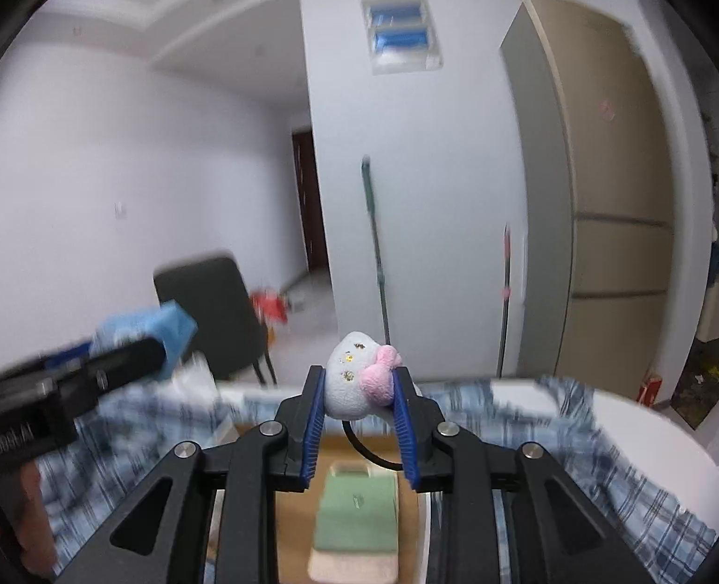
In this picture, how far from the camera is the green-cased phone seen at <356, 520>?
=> 7.5 in
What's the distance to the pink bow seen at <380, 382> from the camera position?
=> 4.2 in
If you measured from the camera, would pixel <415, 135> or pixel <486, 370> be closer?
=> Pixel <415, 135>
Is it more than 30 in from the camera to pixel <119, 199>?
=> Yes
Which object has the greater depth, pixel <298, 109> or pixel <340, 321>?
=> Pixel <298, 109>
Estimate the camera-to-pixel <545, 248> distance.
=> 36.5 in
